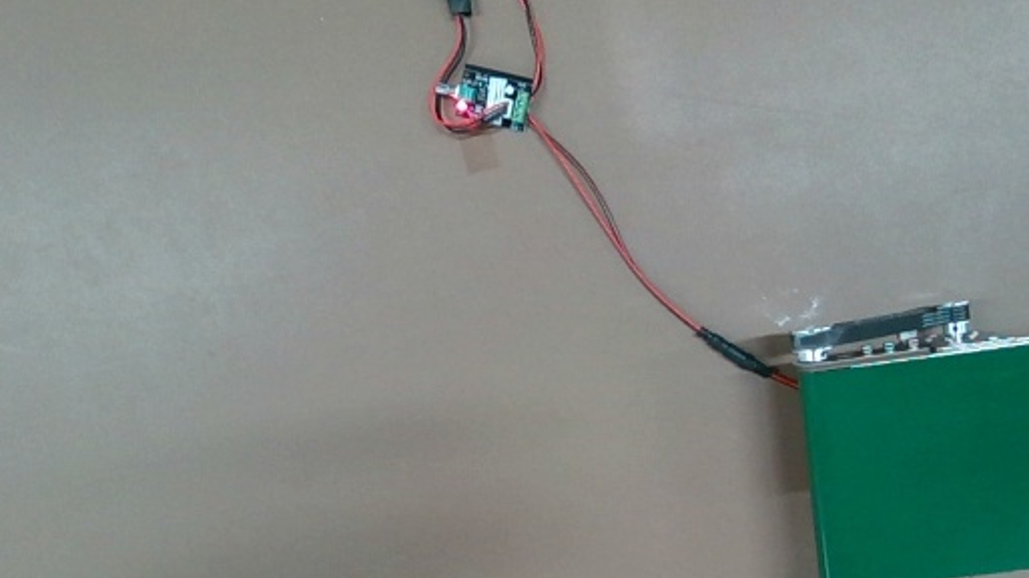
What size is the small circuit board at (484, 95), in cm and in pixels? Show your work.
Physical span: about 5.2 cm
Opposite edges: (454, 88), (528, 106)
Apparent span = sqrt((528 - 454)^2 + (106 - 88)^2) = 76 px
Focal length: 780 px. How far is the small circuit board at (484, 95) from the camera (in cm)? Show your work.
Depth = focal length * physical span / apparent span = 780 * 5.2 / 76 = 53.4 cm
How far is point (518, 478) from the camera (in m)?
0.58
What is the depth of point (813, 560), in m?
0.58
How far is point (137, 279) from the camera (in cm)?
57.8
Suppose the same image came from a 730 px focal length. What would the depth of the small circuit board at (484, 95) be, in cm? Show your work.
Depth = focal length * physical span / apparent span = 730 * 5.2 / 76 = 49.9 cm
